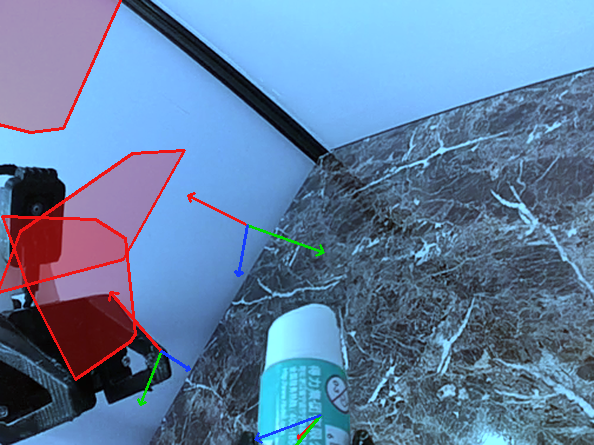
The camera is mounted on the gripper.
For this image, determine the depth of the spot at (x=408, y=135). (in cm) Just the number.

58.5

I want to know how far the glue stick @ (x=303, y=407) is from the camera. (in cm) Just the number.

8.4

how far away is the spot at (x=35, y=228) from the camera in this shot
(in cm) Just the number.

19.0

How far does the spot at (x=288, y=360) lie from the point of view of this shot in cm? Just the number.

9.6

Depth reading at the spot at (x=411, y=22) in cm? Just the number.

48.3

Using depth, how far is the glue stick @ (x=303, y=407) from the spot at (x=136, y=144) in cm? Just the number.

70.5

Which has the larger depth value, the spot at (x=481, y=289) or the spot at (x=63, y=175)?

spot at (x=63, y=175)

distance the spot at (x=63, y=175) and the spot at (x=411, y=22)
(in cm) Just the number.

60.6

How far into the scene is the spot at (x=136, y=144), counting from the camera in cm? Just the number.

69.5

